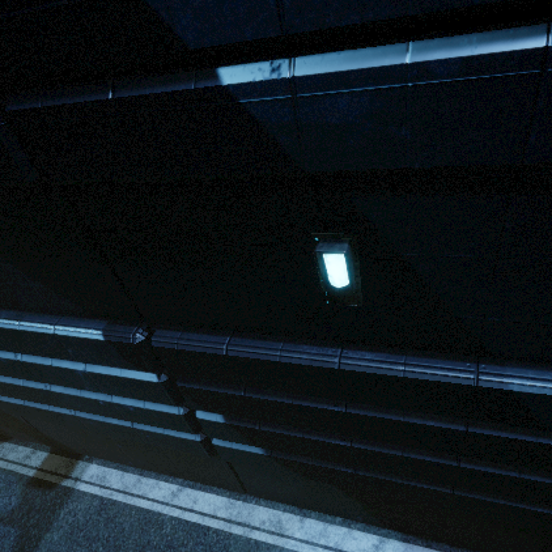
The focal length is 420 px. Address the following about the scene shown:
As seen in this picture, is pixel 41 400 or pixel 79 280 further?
pixel 41 400

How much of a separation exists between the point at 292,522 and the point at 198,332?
5.96 m

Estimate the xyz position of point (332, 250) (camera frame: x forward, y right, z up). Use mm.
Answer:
(3799, 514, 209)

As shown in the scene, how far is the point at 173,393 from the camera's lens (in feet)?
22.2

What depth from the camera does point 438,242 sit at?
143 inches

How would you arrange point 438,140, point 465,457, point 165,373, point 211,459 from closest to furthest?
point 438,140, point 465,457, point 165,373, point 211,459

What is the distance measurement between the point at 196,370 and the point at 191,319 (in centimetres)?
89

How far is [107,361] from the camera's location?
21.6ft

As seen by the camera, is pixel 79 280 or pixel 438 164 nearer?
pixel 438 164

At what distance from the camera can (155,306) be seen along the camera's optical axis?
18.3ft

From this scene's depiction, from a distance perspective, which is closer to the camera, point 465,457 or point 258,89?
point 258,89

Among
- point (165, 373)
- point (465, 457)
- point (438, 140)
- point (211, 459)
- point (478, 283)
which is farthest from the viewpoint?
point (211, 459)

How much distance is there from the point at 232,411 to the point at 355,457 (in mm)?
2048

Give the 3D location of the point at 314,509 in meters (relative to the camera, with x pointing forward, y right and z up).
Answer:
(8.92, 0.87, -5.27)

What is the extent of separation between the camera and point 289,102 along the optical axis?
10.0ft

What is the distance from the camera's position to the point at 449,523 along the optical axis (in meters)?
7.33

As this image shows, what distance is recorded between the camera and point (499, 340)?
414 cm

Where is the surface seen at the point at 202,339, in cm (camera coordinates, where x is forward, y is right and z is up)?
(561, -100, -88)

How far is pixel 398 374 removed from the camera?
4.65 m

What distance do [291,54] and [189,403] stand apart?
5397mm

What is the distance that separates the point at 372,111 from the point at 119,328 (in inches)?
187

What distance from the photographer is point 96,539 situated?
954 cm

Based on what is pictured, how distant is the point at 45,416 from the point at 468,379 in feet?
30.1
